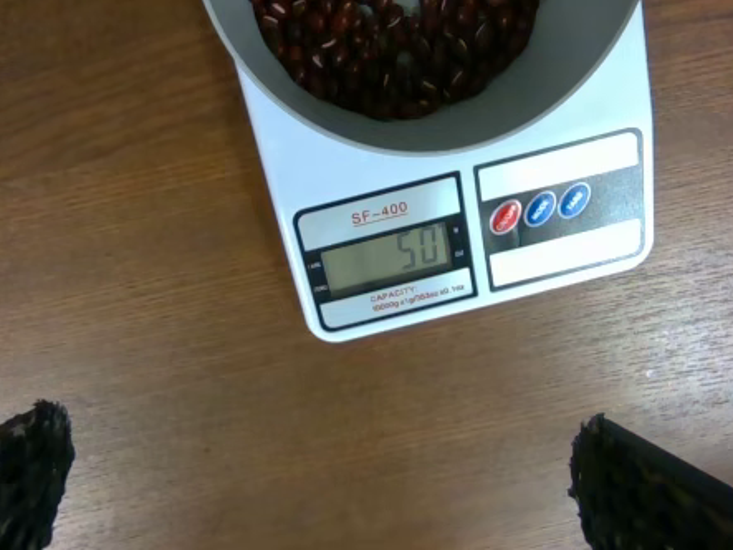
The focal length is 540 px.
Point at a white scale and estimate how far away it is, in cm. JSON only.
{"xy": [432, 236], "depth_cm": 22.0}
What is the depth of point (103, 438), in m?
0.256
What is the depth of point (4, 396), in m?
0.248
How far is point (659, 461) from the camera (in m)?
0.078
